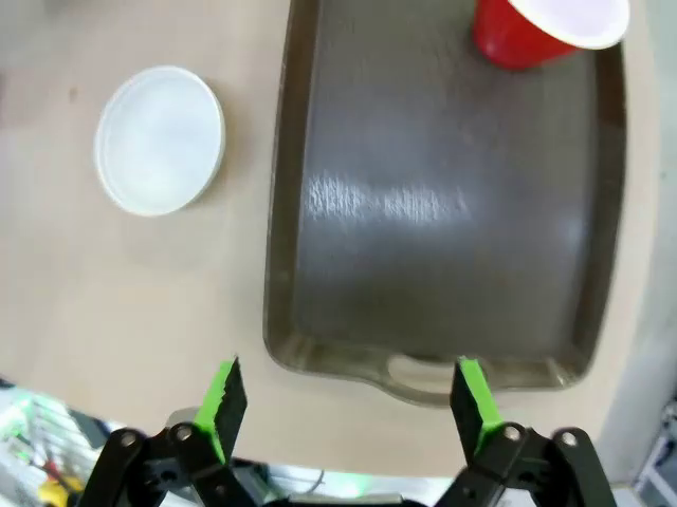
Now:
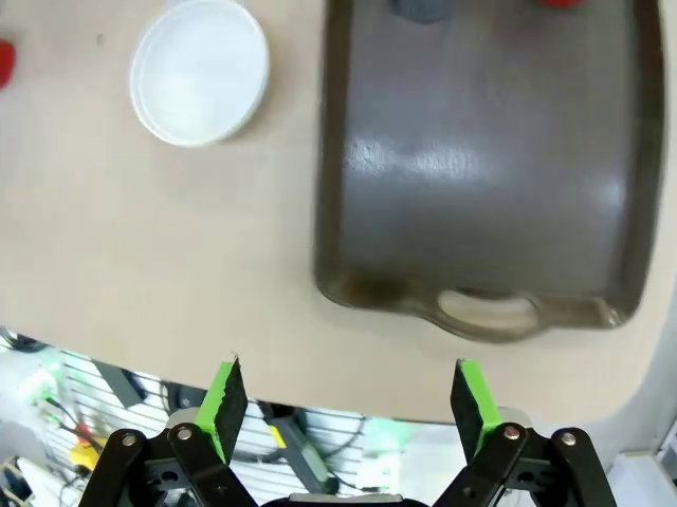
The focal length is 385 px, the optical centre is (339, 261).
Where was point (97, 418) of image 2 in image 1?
[66, 457]
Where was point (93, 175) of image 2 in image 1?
[62, 230]
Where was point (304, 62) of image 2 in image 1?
[261, 133]
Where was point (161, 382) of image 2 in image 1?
hidden
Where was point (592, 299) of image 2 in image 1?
[543, 360]
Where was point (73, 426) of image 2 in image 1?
[42, 463]
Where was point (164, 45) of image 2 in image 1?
[128, 111]
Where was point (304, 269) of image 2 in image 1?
[258, 334]
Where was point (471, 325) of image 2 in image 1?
[419, 390]
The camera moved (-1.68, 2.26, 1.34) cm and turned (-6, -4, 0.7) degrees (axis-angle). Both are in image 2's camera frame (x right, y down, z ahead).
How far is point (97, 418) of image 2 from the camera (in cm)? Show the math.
Same point in image 1: (66, 457)
Lens distortion: too large to triangulate
Depth ≈ 62.6 cm
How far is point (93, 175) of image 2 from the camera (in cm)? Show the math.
Same point in image 1: (62, 230)
Lens distortion: too large to triangulate
Depth ≈ 32.3 cm
